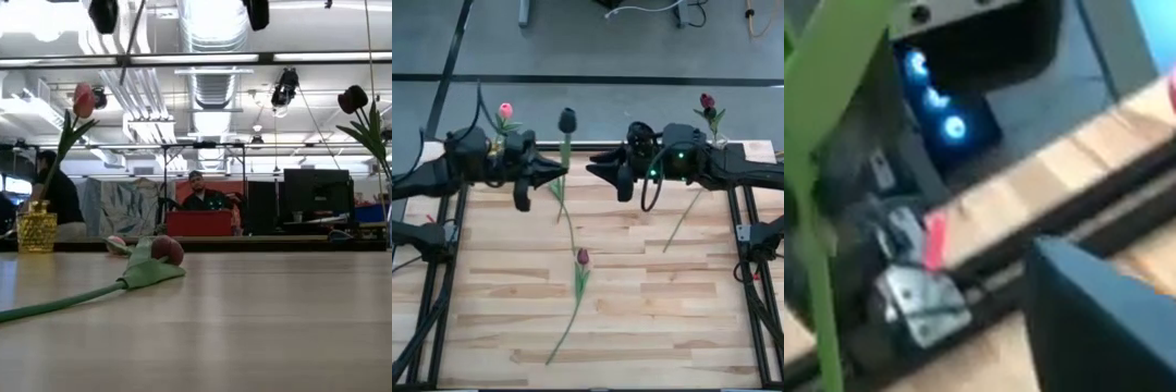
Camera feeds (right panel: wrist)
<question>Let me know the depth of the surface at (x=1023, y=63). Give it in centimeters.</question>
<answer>24.3 cm</answer>
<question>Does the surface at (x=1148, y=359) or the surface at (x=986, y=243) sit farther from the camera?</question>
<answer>the surface at (x=986, y=243)</answer>
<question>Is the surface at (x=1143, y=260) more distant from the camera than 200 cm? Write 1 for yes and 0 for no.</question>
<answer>0</answer>
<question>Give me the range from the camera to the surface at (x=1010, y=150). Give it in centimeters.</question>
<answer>232.1 cm</answer>
